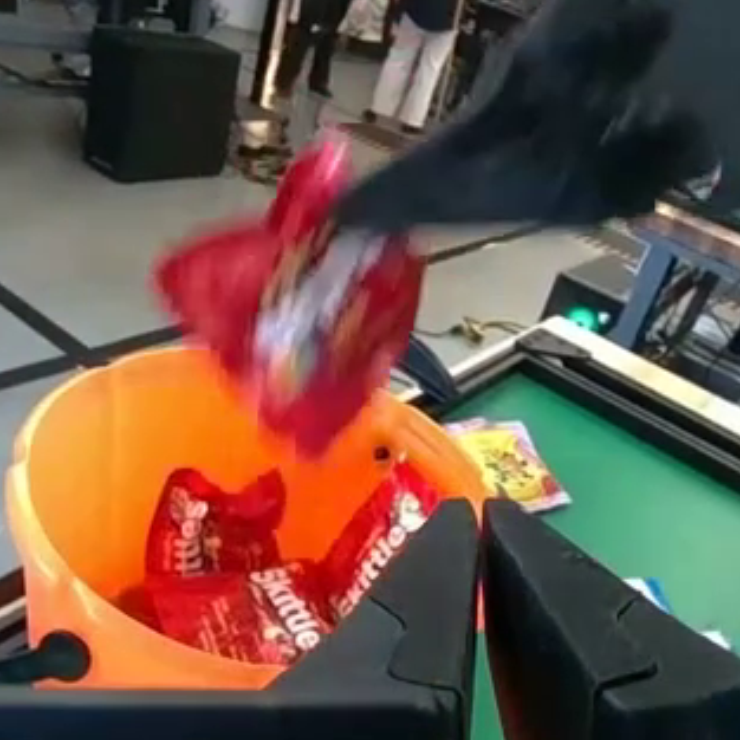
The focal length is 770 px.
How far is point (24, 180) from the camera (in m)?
3.03
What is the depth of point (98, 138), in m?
3.30
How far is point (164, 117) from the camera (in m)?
3.27
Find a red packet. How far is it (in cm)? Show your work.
Location: (291, 294)
Edges: (225, 368), (398, 236)
Apparent size = √((398 - 225)² + (368 - 236)²) = 218 px
Actual size ≈ 6.6 cm
Distance = focal length × actual size / apparent size = 770 × 6.6 / 218 = 23.3 cm
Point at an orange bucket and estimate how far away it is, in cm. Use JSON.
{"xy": [143, 419], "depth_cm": 32.3}
